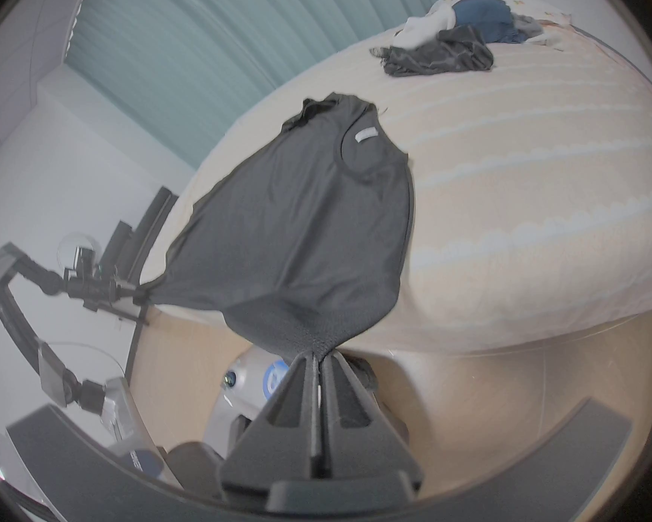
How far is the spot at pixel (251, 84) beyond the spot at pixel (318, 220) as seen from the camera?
by 39.8 inches

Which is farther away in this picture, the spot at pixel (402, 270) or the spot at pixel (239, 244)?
Probably the spot at pixel (239, 244).

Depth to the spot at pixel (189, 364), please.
About 38.9 inches from the camera.

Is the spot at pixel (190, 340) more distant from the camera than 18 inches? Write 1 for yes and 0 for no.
1

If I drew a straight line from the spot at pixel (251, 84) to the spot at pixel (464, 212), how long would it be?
I get 77.6 inches.

